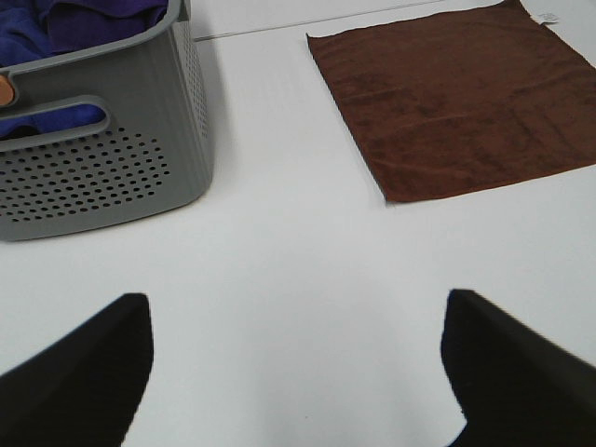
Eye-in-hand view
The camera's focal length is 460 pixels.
The actual distance between the towel at <456, 102> and the spot at <320, 184> is close to 20.9 centimeters.
A string stretched from the spot at <216, 430> to the spot at <591, 174> would measure 43.3 centimeters.
The estimated depth of the towel at <456, 102> from the camera is 55.9 centimeters.
The estimated depth of the spot at <591, 174> from the camera is 47.6 centimeters.
